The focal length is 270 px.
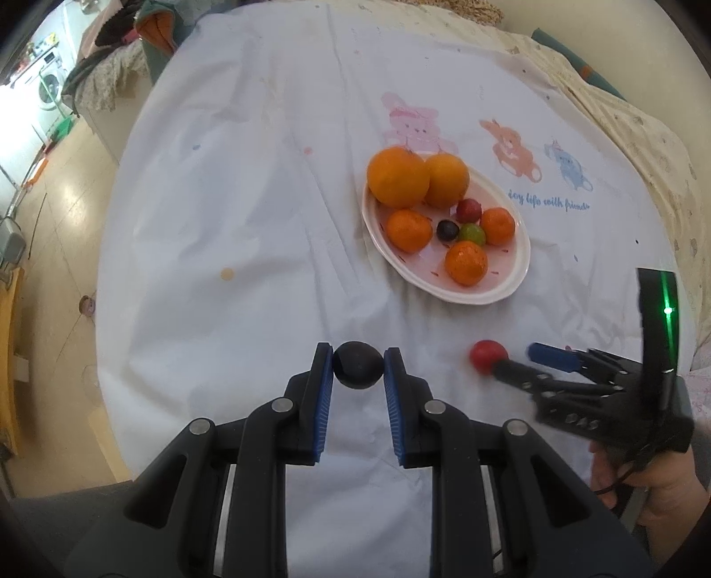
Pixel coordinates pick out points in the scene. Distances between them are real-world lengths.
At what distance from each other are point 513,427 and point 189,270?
0.758ft

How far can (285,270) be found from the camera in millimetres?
217

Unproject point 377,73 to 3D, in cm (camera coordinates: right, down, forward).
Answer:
(3.5, -36.2, 36.6)

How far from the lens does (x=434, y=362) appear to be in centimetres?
22.8

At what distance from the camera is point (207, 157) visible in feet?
0.800

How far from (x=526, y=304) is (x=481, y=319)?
6.6 cm

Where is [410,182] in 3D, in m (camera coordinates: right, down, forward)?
(0.048, -0.093, 0.233)

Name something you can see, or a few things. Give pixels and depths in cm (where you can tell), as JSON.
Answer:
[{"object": "dark grape", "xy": [447, 230], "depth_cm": 27.1}, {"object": "pale pink oval plate", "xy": [502, 293], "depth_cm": 24.1}, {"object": "printed cartoon animals", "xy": [515, 147], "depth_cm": 36.3}, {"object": "small dark round fruit", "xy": [358, 365], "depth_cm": 11.1}, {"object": "white tablecloth", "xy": [248, 214], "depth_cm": 22.6}, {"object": "floor", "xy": [67, 249]}]

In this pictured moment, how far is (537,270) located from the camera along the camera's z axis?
0.916ft

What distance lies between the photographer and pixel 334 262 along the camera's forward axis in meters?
0.236

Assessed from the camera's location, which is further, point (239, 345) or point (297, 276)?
point (297, 276)

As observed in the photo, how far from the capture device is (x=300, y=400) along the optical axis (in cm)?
8.3

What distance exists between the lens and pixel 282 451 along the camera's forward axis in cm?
6.5

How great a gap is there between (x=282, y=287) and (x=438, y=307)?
0.467 ft

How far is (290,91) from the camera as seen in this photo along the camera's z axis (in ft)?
1.017

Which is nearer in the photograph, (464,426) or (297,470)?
(464,426)

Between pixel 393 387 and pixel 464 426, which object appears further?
pixel 393 387

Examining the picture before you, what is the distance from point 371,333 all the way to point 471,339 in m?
0.101
